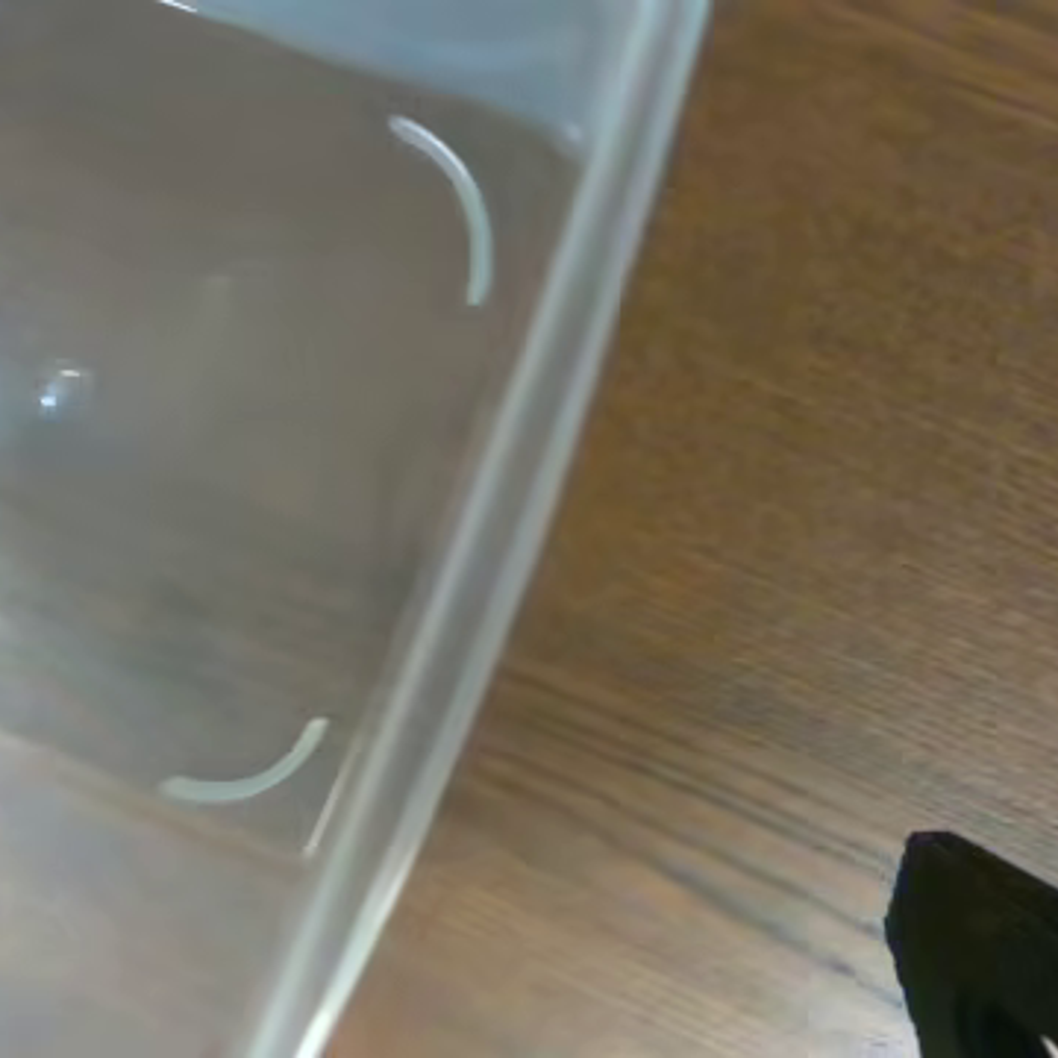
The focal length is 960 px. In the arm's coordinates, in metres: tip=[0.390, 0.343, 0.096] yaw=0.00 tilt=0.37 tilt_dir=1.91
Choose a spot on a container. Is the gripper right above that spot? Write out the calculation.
Container: pixel (51, 312)
Spot straight below the gripper: (489, 654)
Gap right in the image ≈ -0.093 m
Gap up in the image ≈ 0.070 m
Image right, in the arm's axes = (cos(yaw), sin(yaw)) = (cos(0.00), sin(0.00)) = (1.000, 0.000)
Image up, in the arm's axes = (-sin(yaw), cos(yaw)) = (0.000, 1.000)
Move = gap right × image right + gap up × image up = -0.093 × (1.000, 0.000) + 0.070 × (0.000, 1.000) = (-0.093, 0.070) m
Goal = tip + move = (0.390, 0.343) + (-0.093, 0.070) = (0.297, 0.413) m
Distance to move = √((-0.093)² + 0.070²) = 0.116 m
Lined up (within 0.02 m)? 0.116 ≥ 0.02, so no
